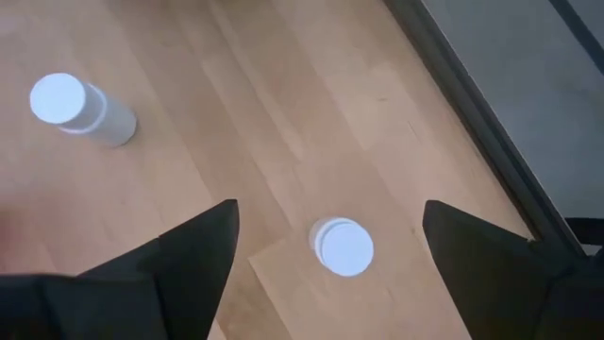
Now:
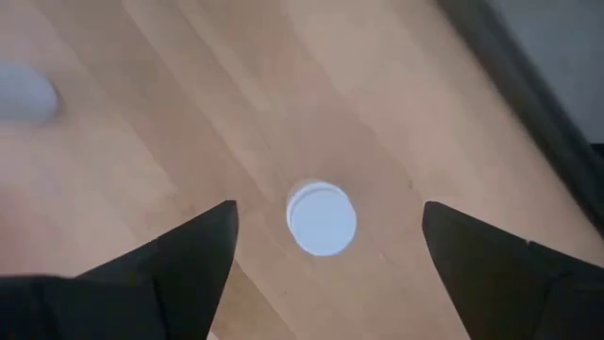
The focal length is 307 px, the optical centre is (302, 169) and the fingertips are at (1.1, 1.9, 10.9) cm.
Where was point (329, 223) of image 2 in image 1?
[351, 251]
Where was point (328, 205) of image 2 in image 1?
[352, 237]
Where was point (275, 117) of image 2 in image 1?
[308, 163]
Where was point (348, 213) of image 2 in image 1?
[367, 245]
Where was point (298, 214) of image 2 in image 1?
[327, 244]
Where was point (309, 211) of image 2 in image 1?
[335, 241]
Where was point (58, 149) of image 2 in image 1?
[128, 166]
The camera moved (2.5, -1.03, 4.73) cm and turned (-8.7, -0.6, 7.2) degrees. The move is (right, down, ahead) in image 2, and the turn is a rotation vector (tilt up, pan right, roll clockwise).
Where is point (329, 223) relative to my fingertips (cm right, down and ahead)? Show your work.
Match in image 1: (351, 251)
Lens distortion: small
With the camera's turn undone = (351, 251) rotated by (8.7, 0.6, -7.2) degrees = (360, 196)
Parallax in x = 360 − 329 = 31 px
Pixels from centre = 360 − 302 = 58 px
Depth = (focal length × move right − pixels from centre × move ahead) / parallax = (307 × 2.5 − 58 × 4.73) / 31 = (767.5 − 274.34) / 31 = 493.16 / 31 = 15.9 cm
Right of the camera = (x − centre x) × depth / focal length = (329 − 302) × 15.9 / 307 = 1.4 cm
Down from the camera = (y − centre y) × depth / focal length = (223 − 169) × 15.9 / 307 = 2.8 cm
Offset = (right, down, depth) − fingertips = (1.4, 2.8, 15.9) − (1.1, 1.9, 10.9) = (0.3, 0.9, 5.0) cm
If I closed now, would that point be between the fingertips? no
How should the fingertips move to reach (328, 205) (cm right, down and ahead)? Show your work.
Match in image 1: (352, 237)
Lens distortion: small
With the camera's turn undone = (352, 237) rotated by (8.7, 0.6, -7.2) degrees = (359, 183)
Parallax in x = 359 − 328 = 31 px
Pixels from centre = 359 − 302 = 57 px
Depth = (focal length × move right − pixels from centre × move ahead) / parallax = (307 × 2.5 − 57 × 4.73) / 31 = (767.5 − 269.61) / 31 = 497.89 / 31 = 16.1 cm
Right of the camera = (x − centre x) × depth / focal length = (328 − 302) × 16.1 / 307 = 1.4 cm
Down from the camera = (y − centre y) × depth / focal length = (205 − 169) × 16.1 / 307 = 1.9 cm
Offset = (right, down, depth) − fingertips = (1.4, 1.9, 16.1) − (1.1, 1.9, 10.9) = (0.3, 0.0, 5.2) cm
If I closed now, would that point be between the fingertips? no
